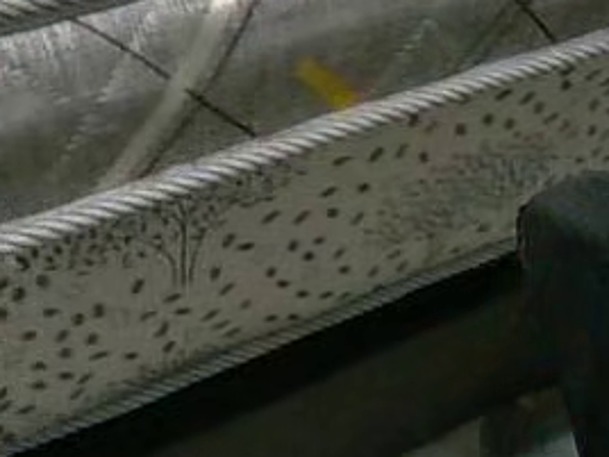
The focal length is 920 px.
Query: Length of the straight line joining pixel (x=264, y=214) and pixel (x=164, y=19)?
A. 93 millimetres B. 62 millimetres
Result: A
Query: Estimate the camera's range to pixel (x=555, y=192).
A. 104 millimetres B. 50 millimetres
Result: A
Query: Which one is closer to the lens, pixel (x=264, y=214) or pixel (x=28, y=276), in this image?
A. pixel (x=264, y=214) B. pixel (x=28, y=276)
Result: B
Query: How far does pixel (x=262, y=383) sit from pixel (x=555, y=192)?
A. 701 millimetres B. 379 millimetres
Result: B
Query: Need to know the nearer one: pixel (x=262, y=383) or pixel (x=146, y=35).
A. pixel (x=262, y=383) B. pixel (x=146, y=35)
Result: B
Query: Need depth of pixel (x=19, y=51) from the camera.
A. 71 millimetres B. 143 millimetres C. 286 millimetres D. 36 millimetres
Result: C
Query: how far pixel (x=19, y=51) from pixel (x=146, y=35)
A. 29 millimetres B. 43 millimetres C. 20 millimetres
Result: B
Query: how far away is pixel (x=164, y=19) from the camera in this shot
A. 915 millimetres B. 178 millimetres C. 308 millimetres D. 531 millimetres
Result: C
